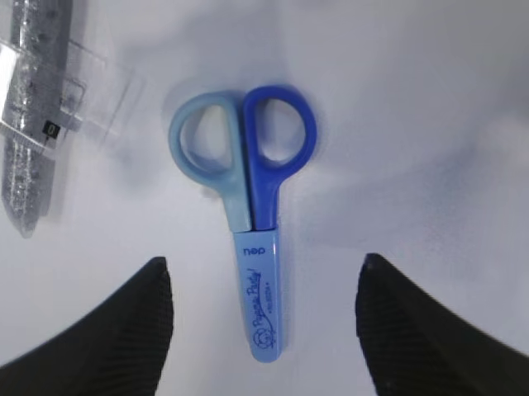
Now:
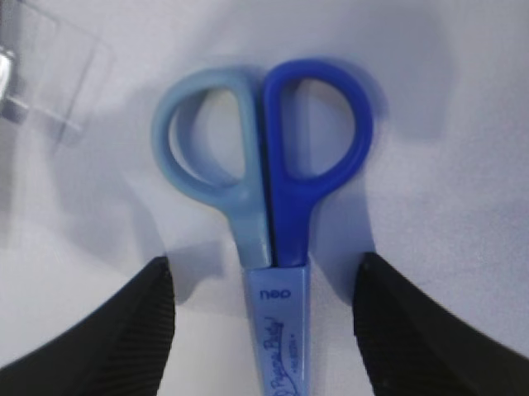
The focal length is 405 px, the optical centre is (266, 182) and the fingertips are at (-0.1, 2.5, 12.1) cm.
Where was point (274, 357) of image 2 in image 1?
[255, 301]
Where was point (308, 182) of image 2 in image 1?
[276, 169]
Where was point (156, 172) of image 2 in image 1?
[171, 162]
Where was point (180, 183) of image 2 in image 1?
[188, 171]
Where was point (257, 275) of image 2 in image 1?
[241, 237]
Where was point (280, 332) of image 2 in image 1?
[258, 280]
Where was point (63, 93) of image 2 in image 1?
[107, 110]
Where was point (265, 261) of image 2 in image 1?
[246, 226]
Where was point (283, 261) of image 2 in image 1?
[259, 226]
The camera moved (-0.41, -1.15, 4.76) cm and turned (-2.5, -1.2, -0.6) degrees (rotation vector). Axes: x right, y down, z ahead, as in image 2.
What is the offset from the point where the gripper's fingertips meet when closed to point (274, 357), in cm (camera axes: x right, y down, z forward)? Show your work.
Match in image 1: (255, 301)
Lens distortion: small
Corrected for the turn = (255, 301) rotated by (2.5, 1.2, 0.6) degrees = (262, 282)
Disparity in y = 282 - 357 = -75 px
Pixels from centre = 282 - 182 = 100 px
Depth = (focal length * move down - pixels from centre * move ahead) / disparity = (405 * (-1.15) - 100 * 4.76) / (-75) = (-465.75 - 476) / (-75) = -941.75 / (-75) = 12.6 cm
Right of the camera = (x - centre x) * depth / focal length = (274 - 266) * 12.6 / 405 = 0.2 cm
Down from the camera = (y - centre y) * depth / focal length = (357 - 182) * 12.6 / 405 = 5.4 cm
From the fingertips = (right, down, depth) - fingertips = (0.2, 5.4, 12.6) - (-0.1, 2.5, 12.1) = (0.3, 2.9, 0.5) cm
If I closed now, would that point be between the fingertips? no
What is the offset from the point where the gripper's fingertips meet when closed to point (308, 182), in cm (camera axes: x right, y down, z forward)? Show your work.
Match in image 1: (276, 169)
Lens distortion: small
Corrected for the turn = (276, 169) rotated by (2.5, 1.2, 0.6) degrees = (285, 151)
Disparity in y = 151 - 182 = -31 px
Pixels from centre = 151 - 182 = -31 px
Depth = (focal length * move down - pixels from centre * move ahead) / disparity = (405 * (-1.15) - (-31) * 4.76) / (-31) = (-465.75 - (-147.56)) / (-31) = -318.19 / (-31) = 10.3 cm
Right of the camera = (x - centre x) * depth / focal length = (308 - 266) * 10.3 / 405 = 1.1 cm
Down from the camera = (y - centre y) * depth / focal length = (182 - 182) * 10.3 / 405 = 0.0 cm
From the fingertips = (right, down, depth) - fingertips = (1.1, 0.0, 10.3) - (-0.1, 2.5, 12.1) = (1.2, -2.5, -1.8) cm
If I closed now, would that point be between the fingertips? no
